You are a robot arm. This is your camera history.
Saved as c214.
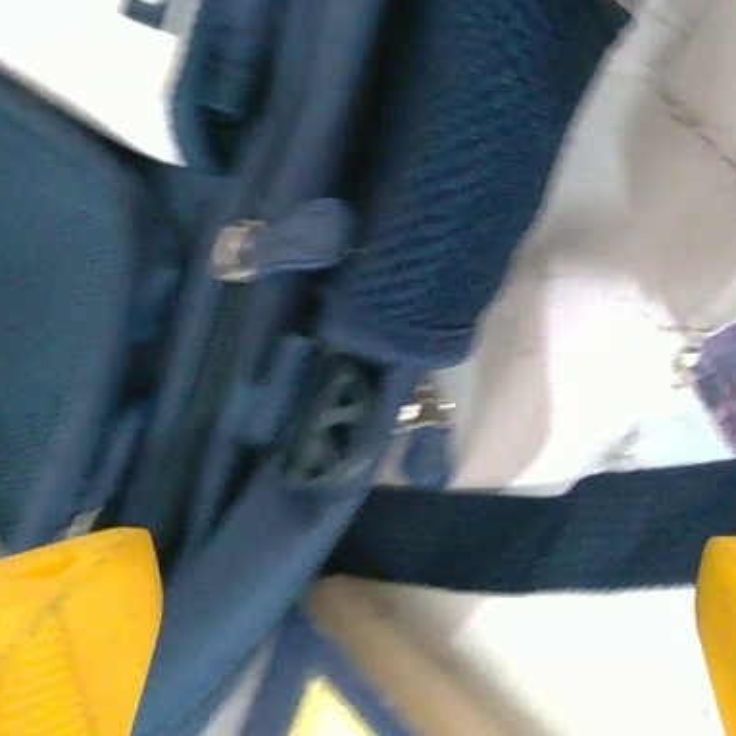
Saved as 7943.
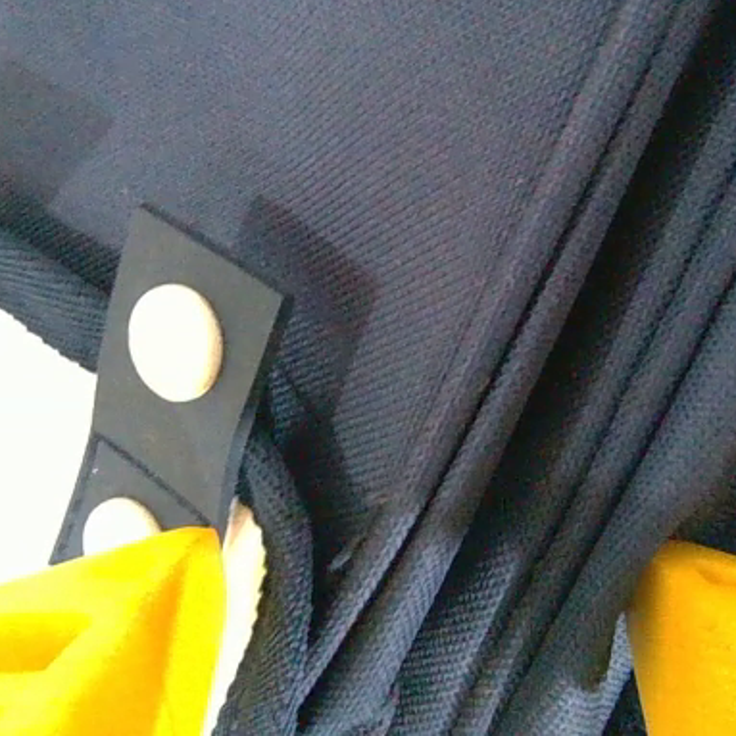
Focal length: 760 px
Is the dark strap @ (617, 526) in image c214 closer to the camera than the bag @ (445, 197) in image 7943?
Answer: no
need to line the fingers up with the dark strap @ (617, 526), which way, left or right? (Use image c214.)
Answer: right
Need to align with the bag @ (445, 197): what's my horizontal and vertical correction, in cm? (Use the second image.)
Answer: right: 0.2 centimeters / up: 4.3 centimeters
